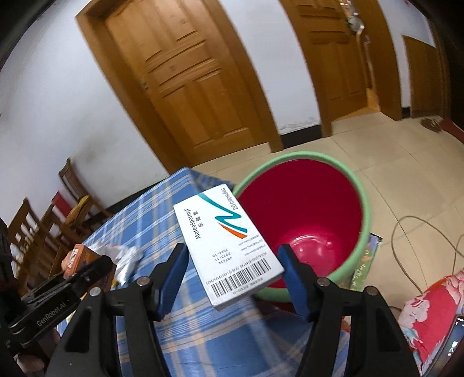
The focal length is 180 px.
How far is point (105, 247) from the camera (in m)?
0.242
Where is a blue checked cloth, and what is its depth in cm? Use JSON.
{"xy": [240, 340], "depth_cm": 13.3}
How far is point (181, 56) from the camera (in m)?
0.992
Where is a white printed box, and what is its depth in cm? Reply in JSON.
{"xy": [234, 262], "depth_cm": 10.1}
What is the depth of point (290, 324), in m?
0.182
